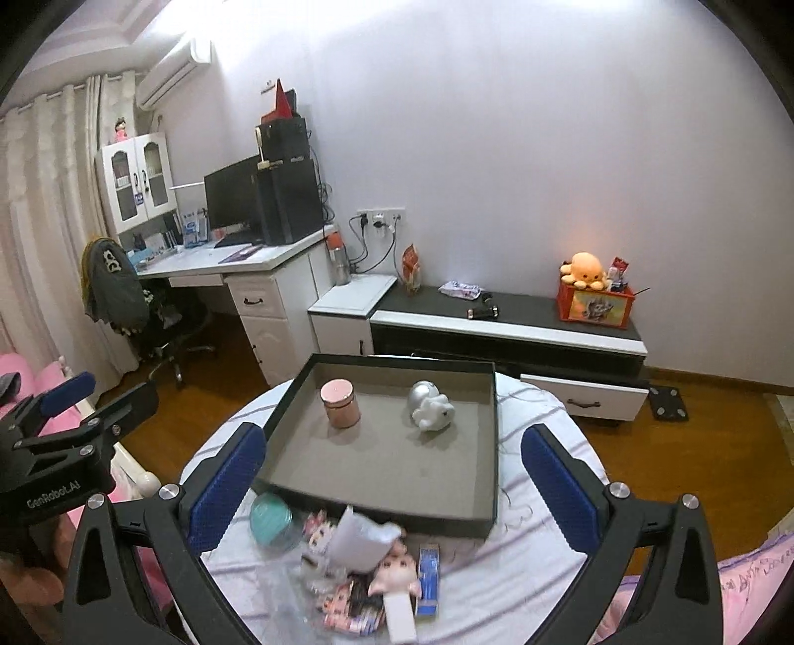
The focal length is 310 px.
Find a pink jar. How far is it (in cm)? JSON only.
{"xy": [337, 395], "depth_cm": 39.1}
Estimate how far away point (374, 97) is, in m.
1.06
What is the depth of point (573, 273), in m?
1.05
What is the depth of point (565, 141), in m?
0.91
